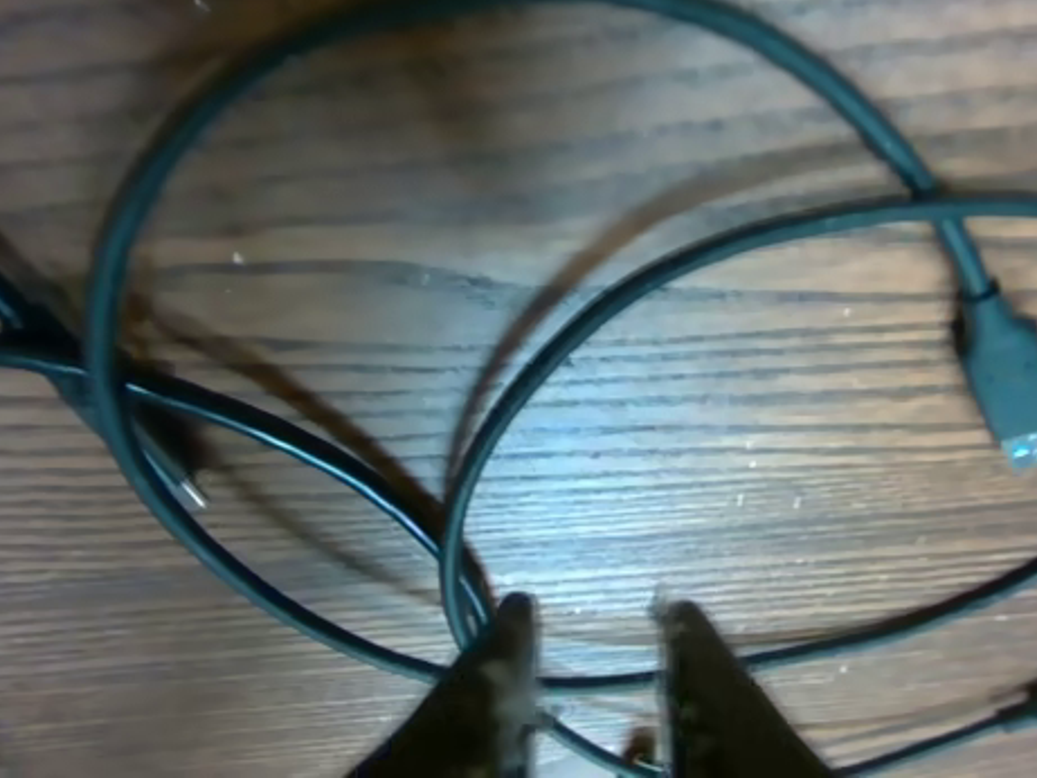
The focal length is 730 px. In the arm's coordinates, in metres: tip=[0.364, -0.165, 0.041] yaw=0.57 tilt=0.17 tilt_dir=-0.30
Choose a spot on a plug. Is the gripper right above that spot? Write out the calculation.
Plug: pixel (1004, 358)
Spot straight below the gripper: (576, 411)
Gap right in the image ≈ 0.076 m
Gap up in the image ≈ 0.013 m
Image right, in the arm's axes = (cos(yaw), sin(yaw)) = (cos(0.57), sin(0.57)) = (0.842, 0.540)
Image up, in the arm's axes = (-sin(yaw), cos(yaw)) = (-0.540, 0.842)
Move = gap right × image right + gap up × image up = 0.076 × (0.842, 0.540) + 0.013 × (-0.540, 0.842) = (0.057, 0.052) m
Target = tip + move = (0.364, -0.165) + (0.057, 0.052) = (0.421, -0.113) m
Distance to move = √(0.057² + 0.052²) = 0.077 m
Lined up (within 0.02 m)? 0.077 ≥ 0.02, so no
